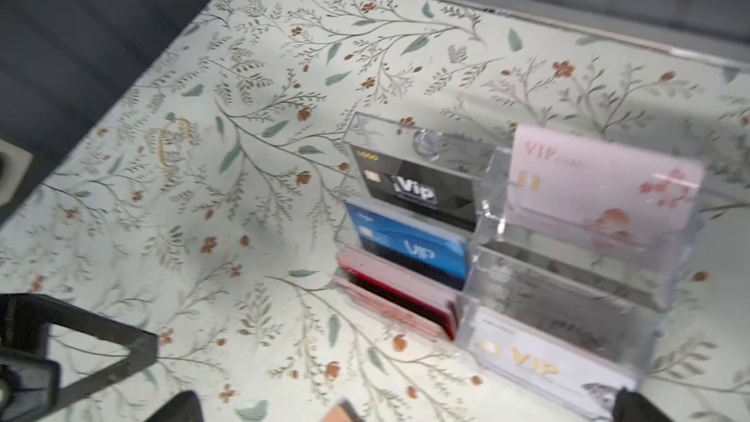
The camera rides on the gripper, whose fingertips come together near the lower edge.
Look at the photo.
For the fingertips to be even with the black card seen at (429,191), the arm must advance 17 cm.
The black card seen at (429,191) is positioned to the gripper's right.
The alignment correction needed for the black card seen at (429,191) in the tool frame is 1 cm to the right and 4 cm down.
